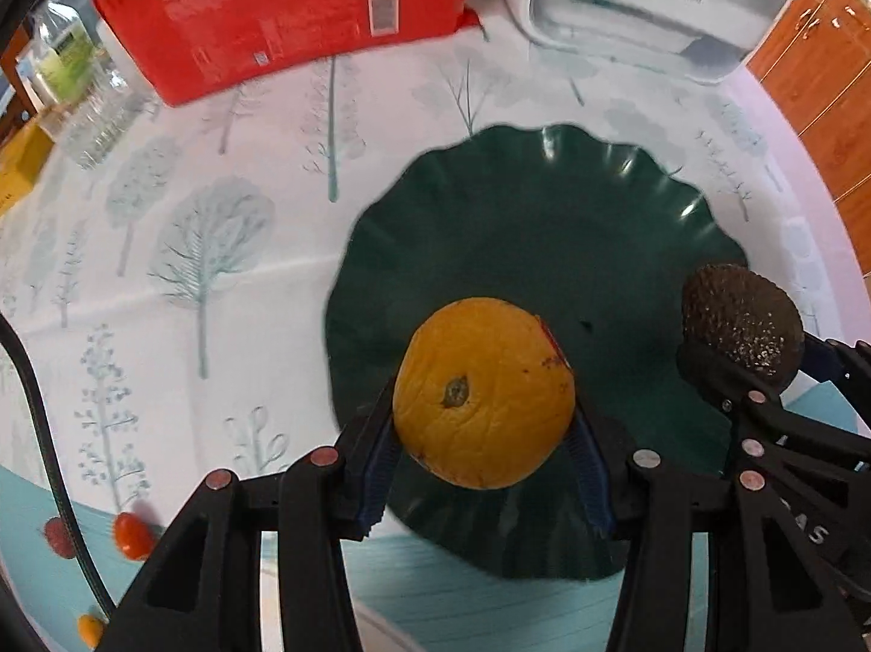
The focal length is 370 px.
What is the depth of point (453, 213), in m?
0.18
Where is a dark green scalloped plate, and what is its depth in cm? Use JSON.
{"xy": [560, 223], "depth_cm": 19.8}
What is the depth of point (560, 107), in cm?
24.4
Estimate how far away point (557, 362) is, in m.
0.09
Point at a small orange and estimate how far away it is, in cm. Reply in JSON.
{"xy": [483, 400], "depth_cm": 8.4}
